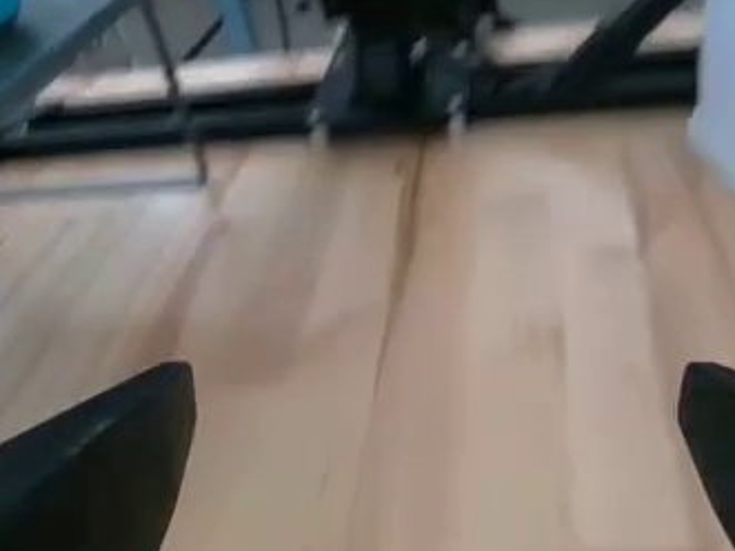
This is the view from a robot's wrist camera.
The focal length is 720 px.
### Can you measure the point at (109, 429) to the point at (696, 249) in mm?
377 millimeters

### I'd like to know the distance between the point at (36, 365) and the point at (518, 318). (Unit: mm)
269 millimeters

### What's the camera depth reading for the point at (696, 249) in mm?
393 millimeters

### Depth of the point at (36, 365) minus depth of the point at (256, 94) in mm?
-213 millimeters

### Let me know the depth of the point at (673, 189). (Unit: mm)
439 millimeters

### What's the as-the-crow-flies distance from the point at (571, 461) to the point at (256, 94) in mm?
436 millimeters

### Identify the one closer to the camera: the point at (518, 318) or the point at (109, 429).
the point at (109, 429)

